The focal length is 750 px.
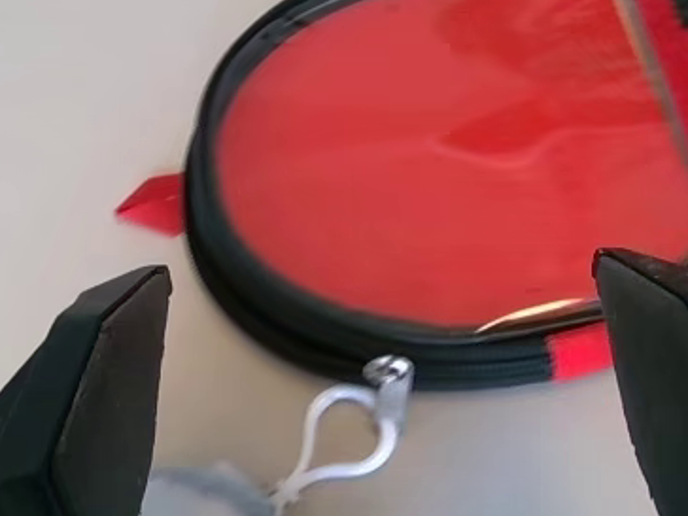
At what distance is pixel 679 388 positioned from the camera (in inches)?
3.72

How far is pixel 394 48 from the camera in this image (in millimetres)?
278

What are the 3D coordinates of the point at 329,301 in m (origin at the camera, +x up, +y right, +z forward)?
(-0.013, -0.004, 0.219)

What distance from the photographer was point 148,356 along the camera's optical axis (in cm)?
11.3

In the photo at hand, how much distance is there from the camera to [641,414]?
4.12 inches

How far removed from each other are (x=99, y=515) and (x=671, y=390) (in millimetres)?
73

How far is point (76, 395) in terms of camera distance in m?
0.086

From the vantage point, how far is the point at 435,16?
0.280 metres

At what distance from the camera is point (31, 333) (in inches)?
9.33

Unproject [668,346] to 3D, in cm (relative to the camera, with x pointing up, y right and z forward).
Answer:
(-1.2, 4.2, 9.8)

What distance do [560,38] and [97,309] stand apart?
0.213 metres

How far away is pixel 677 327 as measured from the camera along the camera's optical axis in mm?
96

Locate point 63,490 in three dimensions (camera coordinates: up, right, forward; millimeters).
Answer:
(-25, -30, 78)

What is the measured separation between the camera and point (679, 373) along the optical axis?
0.310ft
